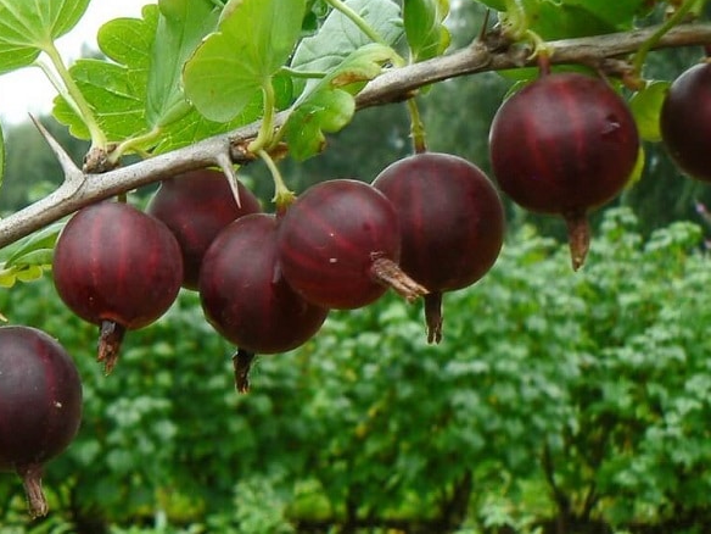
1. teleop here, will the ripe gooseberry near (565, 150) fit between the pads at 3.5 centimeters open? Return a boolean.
True
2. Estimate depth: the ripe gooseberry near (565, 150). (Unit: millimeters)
Looks like 196 millimeters.
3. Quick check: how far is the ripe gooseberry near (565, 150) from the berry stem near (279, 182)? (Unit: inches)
About 1.5 inches, straight-line.
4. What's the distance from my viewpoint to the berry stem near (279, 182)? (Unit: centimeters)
Close to 21.3 centimeters.
